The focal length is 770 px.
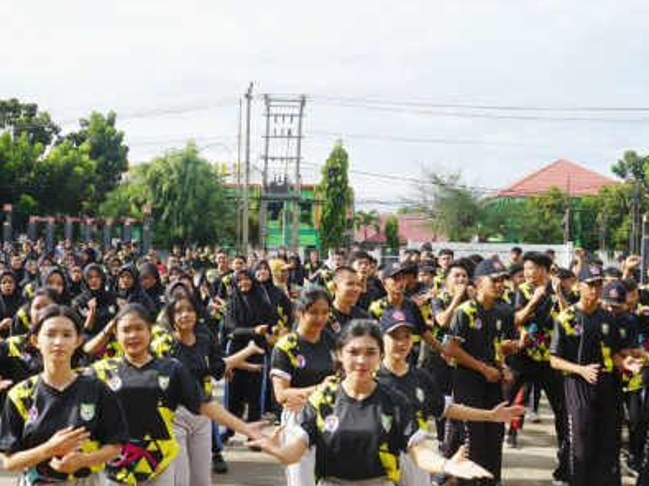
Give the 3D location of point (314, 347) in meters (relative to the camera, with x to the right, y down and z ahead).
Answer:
(-0.07, 0.70, 5.13)

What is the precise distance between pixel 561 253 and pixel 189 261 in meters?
21.9

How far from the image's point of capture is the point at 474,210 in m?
54.5

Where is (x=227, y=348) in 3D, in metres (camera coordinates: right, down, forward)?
(-1.08, 1.19, 8.53)

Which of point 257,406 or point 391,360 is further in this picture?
point 257,406

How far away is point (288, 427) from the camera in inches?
185

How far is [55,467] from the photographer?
10.3 ft

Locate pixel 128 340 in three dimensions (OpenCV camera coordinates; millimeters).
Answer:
(-1064, 532, 4127)

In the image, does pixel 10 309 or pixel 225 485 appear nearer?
pixel 225 485

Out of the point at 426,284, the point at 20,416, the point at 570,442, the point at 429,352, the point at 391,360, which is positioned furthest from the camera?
the point at 426,284

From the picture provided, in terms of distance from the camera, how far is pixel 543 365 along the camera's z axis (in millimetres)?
7496

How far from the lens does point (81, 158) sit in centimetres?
3769

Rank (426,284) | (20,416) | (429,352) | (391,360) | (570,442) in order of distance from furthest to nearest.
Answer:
(426,284) > (429,352) > (570,442) > (391,360) > (20,416)

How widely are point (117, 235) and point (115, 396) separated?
39.1 m

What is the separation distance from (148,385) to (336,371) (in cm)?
143

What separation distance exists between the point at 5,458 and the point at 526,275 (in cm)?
569

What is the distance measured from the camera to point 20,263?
16.5 m

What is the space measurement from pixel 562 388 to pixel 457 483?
1.60 metres

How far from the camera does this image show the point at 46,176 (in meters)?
36.3

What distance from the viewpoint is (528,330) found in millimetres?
7495

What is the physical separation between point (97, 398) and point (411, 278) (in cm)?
350

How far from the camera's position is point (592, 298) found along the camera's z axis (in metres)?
6.09
